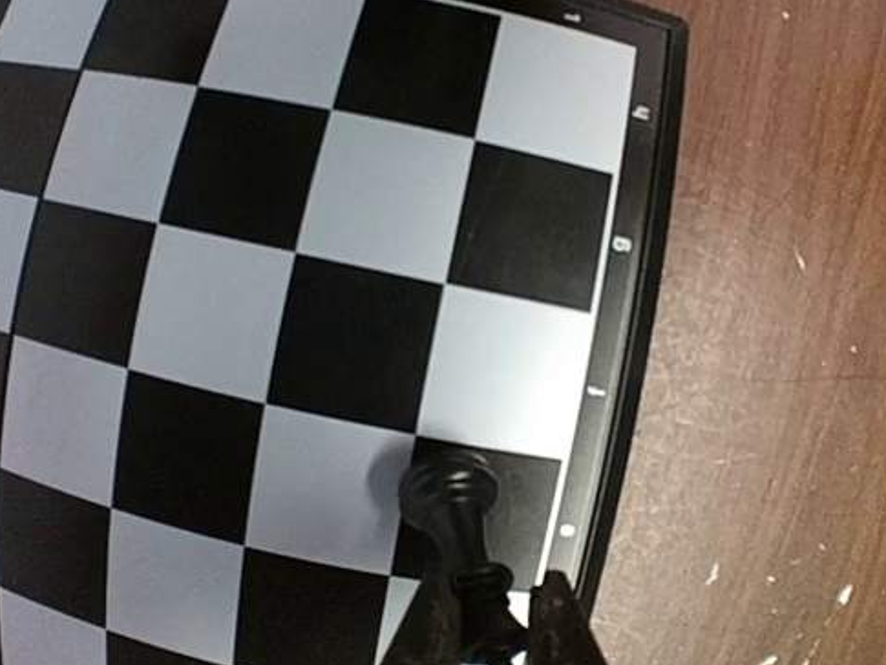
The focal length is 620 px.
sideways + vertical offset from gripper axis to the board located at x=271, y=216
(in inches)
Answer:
1.8 inches left and 1.9 inches up
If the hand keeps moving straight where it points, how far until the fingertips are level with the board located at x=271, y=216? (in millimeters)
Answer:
about 52 millimeters
